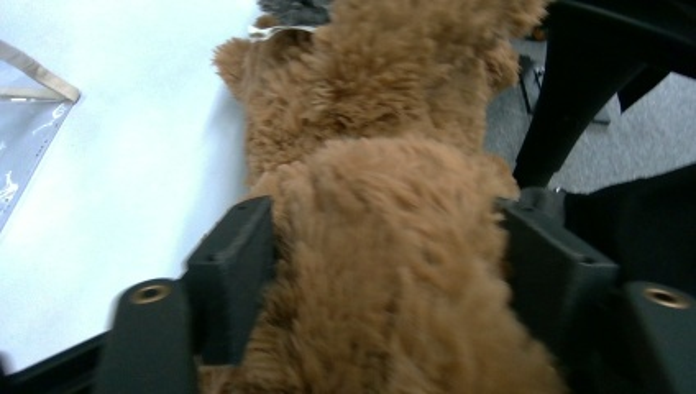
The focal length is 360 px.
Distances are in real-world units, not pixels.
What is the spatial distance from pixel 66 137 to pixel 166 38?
0.11m

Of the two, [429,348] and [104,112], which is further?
[104,112]

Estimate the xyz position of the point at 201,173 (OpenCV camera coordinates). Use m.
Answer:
(-0.095, -0.016, 0.231)

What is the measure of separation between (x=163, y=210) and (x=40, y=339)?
0.08 meters

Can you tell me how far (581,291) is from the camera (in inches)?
2.76

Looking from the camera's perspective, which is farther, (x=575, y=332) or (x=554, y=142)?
(x=554, y=142)

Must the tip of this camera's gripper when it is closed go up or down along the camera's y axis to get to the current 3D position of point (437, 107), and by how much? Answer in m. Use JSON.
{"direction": "up", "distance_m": 0.049}

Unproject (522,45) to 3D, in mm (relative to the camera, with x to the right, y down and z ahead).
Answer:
(716, -625, 1453)

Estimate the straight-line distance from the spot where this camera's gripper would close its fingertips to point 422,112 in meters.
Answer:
0.07

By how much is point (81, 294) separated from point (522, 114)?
1347 mm

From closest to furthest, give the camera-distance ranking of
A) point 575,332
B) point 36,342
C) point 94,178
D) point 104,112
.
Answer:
point 575,332 → point 36,342 → point 94,178 → point 104,112

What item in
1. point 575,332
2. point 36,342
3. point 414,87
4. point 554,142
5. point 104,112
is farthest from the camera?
point 554,142

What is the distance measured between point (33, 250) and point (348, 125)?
0.620ft

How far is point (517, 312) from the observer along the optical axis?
0.09m

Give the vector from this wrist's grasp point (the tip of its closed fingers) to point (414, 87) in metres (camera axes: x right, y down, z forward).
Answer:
(0.018, -0.054, 0.037)

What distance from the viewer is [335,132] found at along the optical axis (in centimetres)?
16.1

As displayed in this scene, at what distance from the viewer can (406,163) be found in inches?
4.04

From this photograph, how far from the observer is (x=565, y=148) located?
46.3 cm

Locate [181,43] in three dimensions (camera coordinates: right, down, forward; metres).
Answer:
(-0.137, -0.126, 0.291)

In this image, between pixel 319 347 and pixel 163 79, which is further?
pixel 163 79

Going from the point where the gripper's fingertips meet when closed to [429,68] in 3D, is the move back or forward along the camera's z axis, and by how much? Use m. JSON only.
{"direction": "forward", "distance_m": 0.036}

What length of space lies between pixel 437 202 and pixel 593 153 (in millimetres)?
1341

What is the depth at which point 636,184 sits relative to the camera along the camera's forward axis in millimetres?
321

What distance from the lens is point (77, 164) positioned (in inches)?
8.88

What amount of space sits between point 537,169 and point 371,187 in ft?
1.57

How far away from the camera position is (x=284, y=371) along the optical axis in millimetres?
88

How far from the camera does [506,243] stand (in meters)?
0.09
